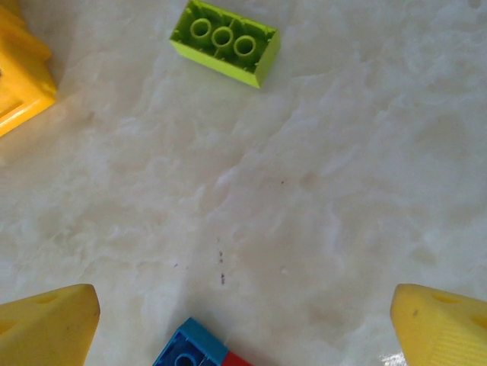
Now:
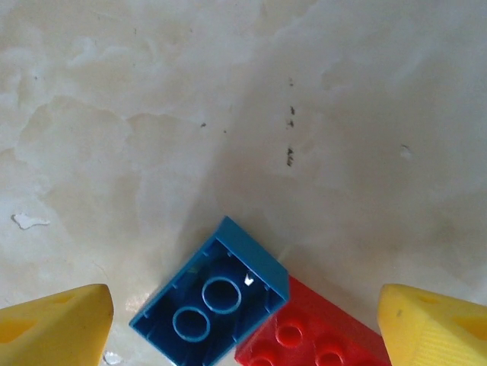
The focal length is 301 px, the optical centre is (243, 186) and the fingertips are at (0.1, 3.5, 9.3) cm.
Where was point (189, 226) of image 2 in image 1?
[171, 326]
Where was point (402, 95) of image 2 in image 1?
[275, 240]
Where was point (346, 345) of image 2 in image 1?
out of view
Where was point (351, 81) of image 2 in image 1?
[248, 236]
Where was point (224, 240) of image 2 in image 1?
[186, 331]
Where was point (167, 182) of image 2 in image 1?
[158, 299]
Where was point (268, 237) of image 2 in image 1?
[217, 329]
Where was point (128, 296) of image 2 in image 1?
out of view
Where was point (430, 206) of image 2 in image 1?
[304, 300]
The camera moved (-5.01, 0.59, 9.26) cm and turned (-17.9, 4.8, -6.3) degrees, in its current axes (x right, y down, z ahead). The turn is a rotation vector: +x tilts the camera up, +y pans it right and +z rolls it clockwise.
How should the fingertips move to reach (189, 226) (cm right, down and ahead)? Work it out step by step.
Same point in image 1: (171, 326)
Lens distortion: small
Without the rotation = (171, 326) rotated by (17.9, -4.8, 6.3) degrees = (142, 216)
Disparity in x = 142 - 189 = -47 px
Pixels from centre = 142 - 243 = -101 px
Depth = (focal length * move right - pixels from centre * move ahead) / disparity = (301 * (-5.01) - (-101) * 9.26) / (-47) = (-1508.01 - (-935.26)) / (-47) = -572.75 / (-47) = 12.2 cm
Right of the camera = (x - centre x) * depth / focal length = (189 - 243) * 12.2 / 301 = -2.2 cm
Down from the camera = (y - centre y) * depth / focal length = (226 - 186) * 12.2 / 301 = 1.6 cm
Offset = (right, down, depth) - fingertips = (-2.2, 1.6, 12.2) - (0.1, 3.5, 9.3) = (-2.3, -1.9, 2.9) cm
Would closing now pinch that exact spot? no
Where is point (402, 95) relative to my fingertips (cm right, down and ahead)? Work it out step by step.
Same point in image 1: (275, 240)
Lens distortion: small
Without the rotation = (275, 240) rotated by (17.9, -4.8, 6.3) degrees = (248, 147)
Disparity in x = 248 - 402 = -154 px
Pixels from centre = 248 - 243 = 5 px
Depth = (focal length * move right - pixels from centre * move ahead) / disparity = (301 * (-5.01) - 5 * 9.26) / (-154) = (-1508.01 - 46.3) / (-154) = -1554.31 / (-154) = 10.1 cm
Right of the camera = (x - centre x) * depth / focal length = (402 - 243) * 10.1 / 301 = 5.3 cm
Down from the camera = (y - centre y) * depth / focal length = (95 - 186) * 10.1 / 301 = -3.1 cm
Offset = (right, down, depth) - fingertips = (5.3, -3.1, 10.1) - (0.1, 3.5, 9.3) = (5.2, -6.6, 0.8) cm
Would closing now pinch that exact spot? no
